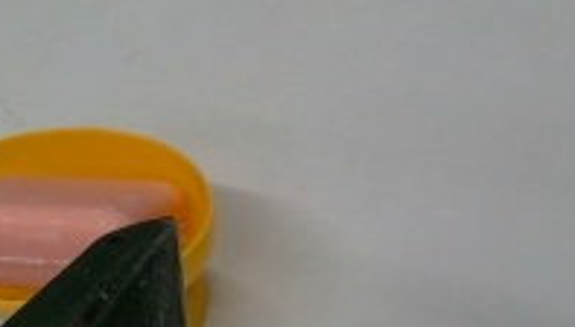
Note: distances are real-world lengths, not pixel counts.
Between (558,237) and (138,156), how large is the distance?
0.16 m

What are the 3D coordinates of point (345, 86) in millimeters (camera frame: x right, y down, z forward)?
(30, -38, 321)

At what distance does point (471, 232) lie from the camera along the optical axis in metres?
0.24

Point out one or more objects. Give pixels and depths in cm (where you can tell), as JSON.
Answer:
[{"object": "orange bowl", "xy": [10, 170]}, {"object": "pink block", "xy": [21, 232], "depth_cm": 20.5}]

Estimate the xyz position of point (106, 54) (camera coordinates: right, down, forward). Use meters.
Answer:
(-0.102, -0.061, 0.387)

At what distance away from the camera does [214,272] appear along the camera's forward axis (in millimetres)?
263

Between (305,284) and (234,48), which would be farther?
(234,48)

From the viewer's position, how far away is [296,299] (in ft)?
0.80

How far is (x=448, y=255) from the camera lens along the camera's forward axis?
0.790ft

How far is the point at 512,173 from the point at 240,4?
0.661 ft

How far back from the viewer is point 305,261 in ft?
0.84

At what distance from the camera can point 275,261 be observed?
26.0 cm

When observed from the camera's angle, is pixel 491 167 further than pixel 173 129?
No

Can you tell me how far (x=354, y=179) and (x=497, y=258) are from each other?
73 millimetres

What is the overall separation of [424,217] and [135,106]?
0.17 metres

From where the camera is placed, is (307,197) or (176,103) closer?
(307,197)

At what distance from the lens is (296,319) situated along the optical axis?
0.785 feet

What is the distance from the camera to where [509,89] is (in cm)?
29.2
